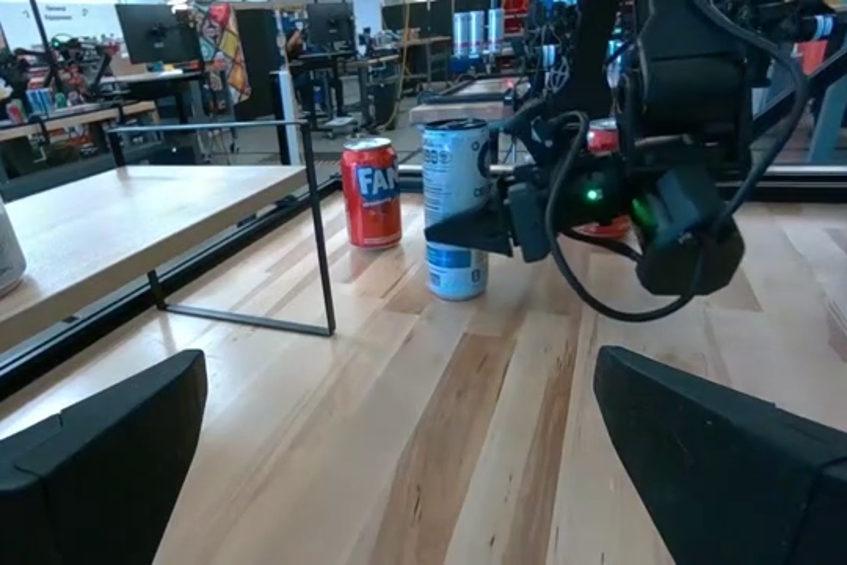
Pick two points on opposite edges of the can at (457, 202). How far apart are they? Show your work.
Physical span ≈ 16.2 cm
Edge pixels: (454, 121), (461, 300)
Span in the image = √((461 - 454)² + (300 - 121)²) = 179 px
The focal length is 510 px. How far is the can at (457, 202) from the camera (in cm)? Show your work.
Distance = focal length × physical span / span in the image = 510 × 16.2 / 179 = 46.2 cm
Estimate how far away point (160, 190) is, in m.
0.360
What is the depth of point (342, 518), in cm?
27.1
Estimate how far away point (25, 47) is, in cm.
301.2
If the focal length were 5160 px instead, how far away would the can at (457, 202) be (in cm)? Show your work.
Distance = focal length × physical span / span in the image = 5160 × 16.2 / 179 = 467.0 cm
